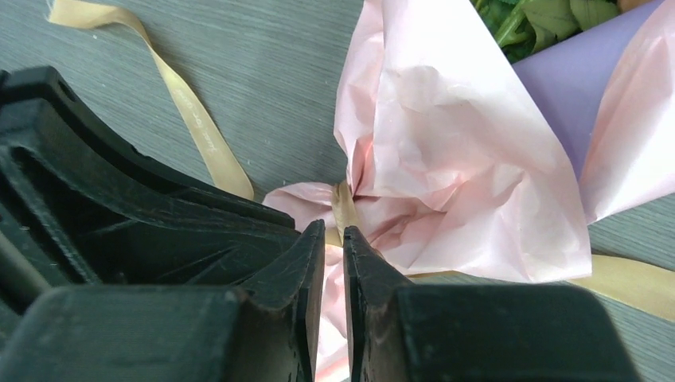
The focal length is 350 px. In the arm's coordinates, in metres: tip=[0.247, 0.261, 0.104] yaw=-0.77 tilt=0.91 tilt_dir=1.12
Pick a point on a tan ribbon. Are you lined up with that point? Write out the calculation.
Tan ribbon: pixel (636, 282)
Spot straight below the gripper: (384, 213)
Error right in the picture ≈ 0.141 m
Error up in the picture ≈ -0.033 m
Picture right, in the arm's axes = (cos(yaw), sin(yaw)) = (cos(-0.77), sin(-0.77)) = (0.718, -0.696)
Picture up, in the arm's axes = (-sin(yaw), cos(yaw)) = (0.696, 0.718)
Move = error right × picture right + error up × picture up = 0.141 × (0.718, -0.696) + (-0.033) × (0.696, 0.718) = (0.078, -0.122) m
Goal = tip + move = (0.247, 0.261) + (0.078, -0.122) = (0.325, 0.139) m
Distance to move = √(0.078² + (-0.122)²) = 0.145 m
Lined up (within 0.02 m)? 0.145 ≥ 0.02, so no
